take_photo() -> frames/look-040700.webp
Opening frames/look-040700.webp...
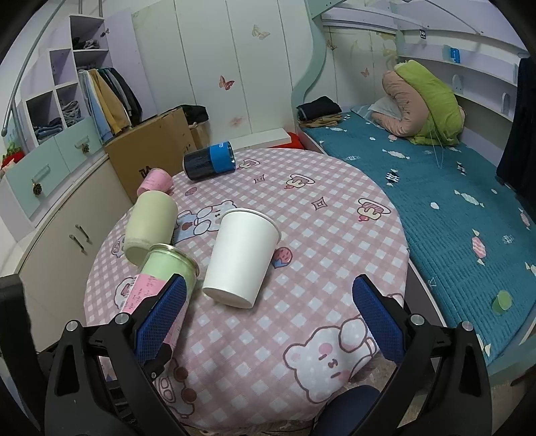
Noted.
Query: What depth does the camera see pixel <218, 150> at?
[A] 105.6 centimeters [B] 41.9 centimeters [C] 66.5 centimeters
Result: [B]
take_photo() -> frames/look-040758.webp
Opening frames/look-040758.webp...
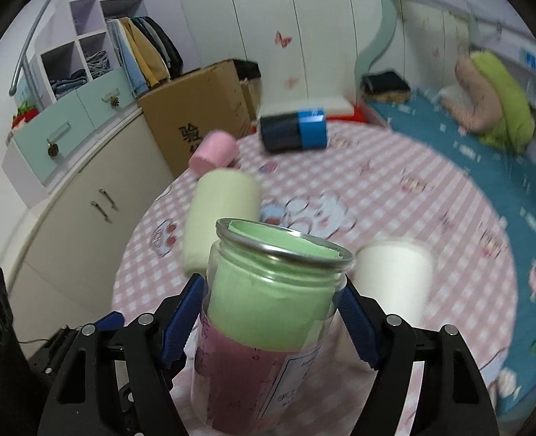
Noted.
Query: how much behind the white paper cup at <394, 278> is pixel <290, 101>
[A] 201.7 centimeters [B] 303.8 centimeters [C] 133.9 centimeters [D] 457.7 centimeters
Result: [C]
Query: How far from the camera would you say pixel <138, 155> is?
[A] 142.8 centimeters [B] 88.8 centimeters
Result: [B]
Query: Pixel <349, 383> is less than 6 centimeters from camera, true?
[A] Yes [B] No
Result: [B]
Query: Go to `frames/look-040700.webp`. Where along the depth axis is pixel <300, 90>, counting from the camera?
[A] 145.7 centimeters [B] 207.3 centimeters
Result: [A]
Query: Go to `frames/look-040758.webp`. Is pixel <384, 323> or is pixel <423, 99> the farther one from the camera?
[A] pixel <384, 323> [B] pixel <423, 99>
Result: [B]
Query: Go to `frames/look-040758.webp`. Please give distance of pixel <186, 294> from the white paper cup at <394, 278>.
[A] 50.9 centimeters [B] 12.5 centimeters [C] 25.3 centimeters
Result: [B]
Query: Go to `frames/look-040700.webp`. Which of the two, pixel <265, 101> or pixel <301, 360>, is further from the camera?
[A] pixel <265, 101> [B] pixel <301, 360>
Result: [A]
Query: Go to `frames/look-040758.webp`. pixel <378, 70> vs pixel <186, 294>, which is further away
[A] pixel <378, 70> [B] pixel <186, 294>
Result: [A]
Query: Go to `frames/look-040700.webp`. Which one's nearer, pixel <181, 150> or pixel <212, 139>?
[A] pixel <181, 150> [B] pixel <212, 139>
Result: [A]
